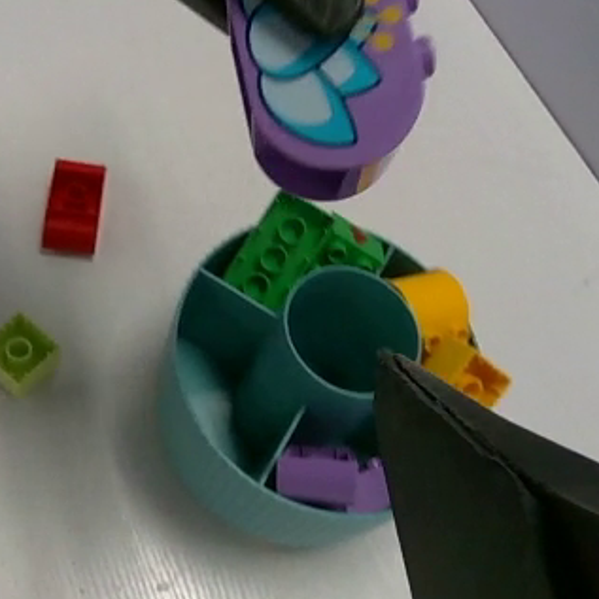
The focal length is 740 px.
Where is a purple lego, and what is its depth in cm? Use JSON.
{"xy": [329, 102], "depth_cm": 16.6}
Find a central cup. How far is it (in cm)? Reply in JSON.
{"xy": [359, 301], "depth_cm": 34.3}
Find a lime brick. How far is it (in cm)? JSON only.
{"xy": [19, 354], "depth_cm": 39.7}
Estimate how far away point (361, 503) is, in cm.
30.5
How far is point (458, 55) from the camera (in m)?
0.611
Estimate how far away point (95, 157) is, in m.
0.486
